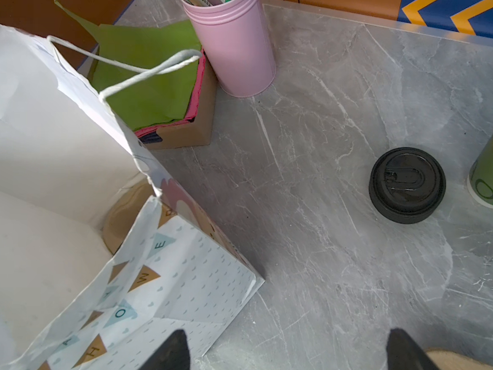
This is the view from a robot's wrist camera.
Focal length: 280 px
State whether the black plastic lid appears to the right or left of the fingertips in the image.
right
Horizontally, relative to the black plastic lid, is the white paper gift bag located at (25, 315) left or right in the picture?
left
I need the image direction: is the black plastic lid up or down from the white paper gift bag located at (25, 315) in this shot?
up
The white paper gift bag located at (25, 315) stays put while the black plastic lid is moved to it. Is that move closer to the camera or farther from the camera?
closer
